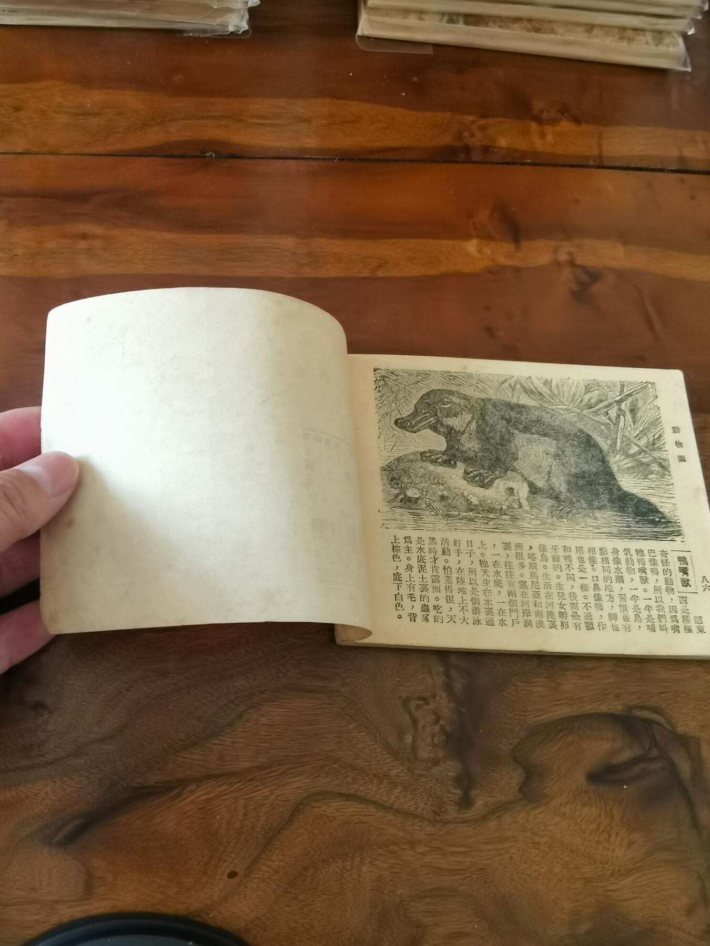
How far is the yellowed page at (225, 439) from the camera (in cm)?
24.9
